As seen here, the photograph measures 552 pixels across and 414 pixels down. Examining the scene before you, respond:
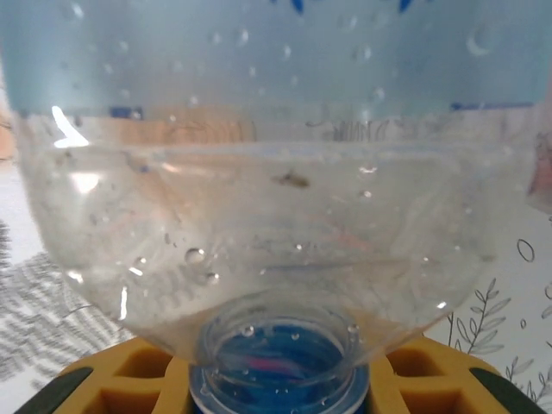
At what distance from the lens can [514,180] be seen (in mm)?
96

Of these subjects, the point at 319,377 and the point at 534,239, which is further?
the point at 534,239

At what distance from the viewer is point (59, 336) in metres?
0.108

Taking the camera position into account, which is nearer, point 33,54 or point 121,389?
point 121,389

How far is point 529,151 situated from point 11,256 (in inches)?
6.13

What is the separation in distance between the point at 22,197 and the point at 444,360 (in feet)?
0.387

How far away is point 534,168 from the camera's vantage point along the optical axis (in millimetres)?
96

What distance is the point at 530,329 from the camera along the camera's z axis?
0.106 metres

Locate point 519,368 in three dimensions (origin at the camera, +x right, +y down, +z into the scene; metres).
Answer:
(0.078, 0.052, 0.108)

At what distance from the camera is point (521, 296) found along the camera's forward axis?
0.340 ft

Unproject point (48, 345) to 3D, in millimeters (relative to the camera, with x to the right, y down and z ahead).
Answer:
(-74, 45, 109)

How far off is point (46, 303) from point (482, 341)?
0.139 metres

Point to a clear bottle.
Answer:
(276, 207)

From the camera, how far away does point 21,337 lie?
0.357 feet

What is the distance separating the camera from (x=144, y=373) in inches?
2.60

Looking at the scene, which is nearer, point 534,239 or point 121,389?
point 121,389

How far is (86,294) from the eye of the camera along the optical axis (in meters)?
0.104
